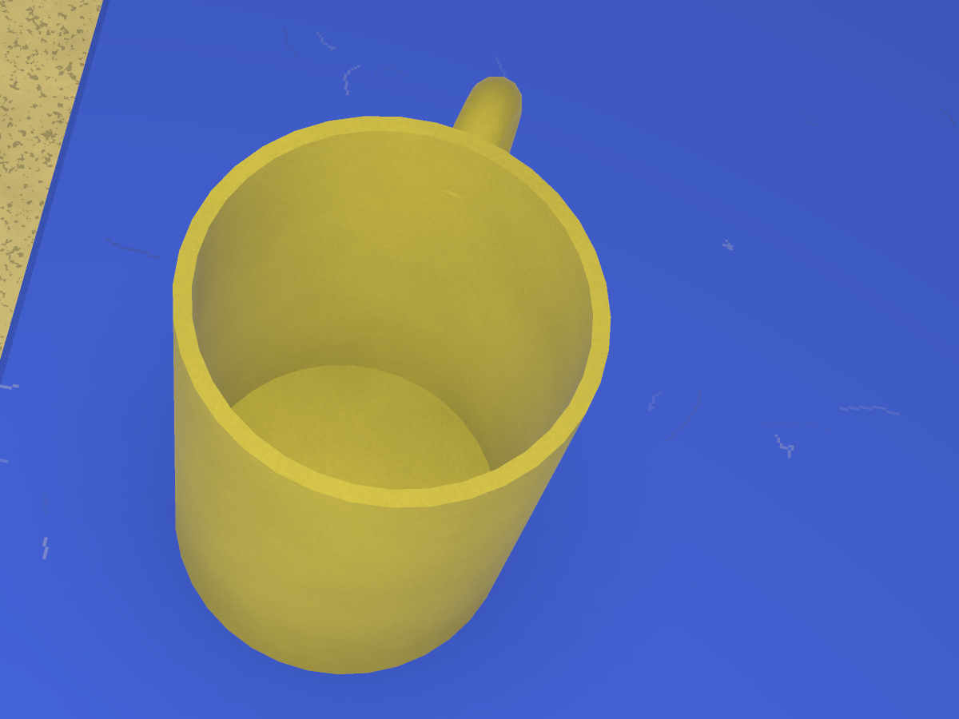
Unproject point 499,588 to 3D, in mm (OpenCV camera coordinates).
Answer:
(4, 49, 355)

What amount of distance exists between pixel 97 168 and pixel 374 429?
0.091m

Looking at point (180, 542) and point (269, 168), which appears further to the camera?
point (180, 542)

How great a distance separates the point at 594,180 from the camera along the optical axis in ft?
1.325

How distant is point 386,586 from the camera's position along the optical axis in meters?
0.290

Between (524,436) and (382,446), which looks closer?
(524,436)

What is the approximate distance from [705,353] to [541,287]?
98 mm

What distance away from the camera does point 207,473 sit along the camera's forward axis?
28.0 centimetres

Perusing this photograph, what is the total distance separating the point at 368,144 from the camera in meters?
0.287

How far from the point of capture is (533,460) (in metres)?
0.261

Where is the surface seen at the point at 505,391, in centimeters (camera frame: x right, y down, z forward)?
(0.5, 0.6, 33.6)

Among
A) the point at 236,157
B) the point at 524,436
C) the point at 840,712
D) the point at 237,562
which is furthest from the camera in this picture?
the point at 236,157

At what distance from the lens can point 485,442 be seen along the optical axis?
1.179ft

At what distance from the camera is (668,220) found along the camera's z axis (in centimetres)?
40.2

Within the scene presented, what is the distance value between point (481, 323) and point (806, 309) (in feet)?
0.340

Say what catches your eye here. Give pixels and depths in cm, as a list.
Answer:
- mug (376, 375): 36.7 cm

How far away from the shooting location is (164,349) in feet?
1.202

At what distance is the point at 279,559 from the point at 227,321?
5.3 cm
